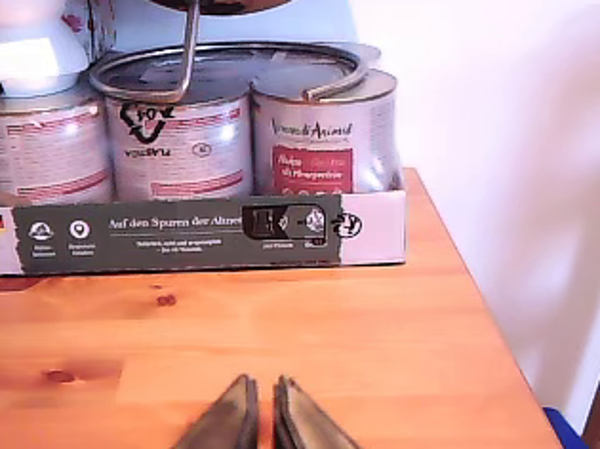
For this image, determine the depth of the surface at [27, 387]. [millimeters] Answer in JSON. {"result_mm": 452}
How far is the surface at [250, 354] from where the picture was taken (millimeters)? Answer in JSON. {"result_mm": 481}
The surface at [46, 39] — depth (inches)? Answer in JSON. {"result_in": 23.4}
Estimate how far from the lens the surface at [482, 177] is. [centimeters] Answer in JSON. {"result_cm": 84.3}
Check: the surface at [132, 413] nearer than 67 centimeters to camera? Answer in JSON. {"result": true}
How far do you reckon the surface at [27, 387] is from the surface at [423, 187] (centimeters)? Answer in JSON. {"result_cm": 42.0}
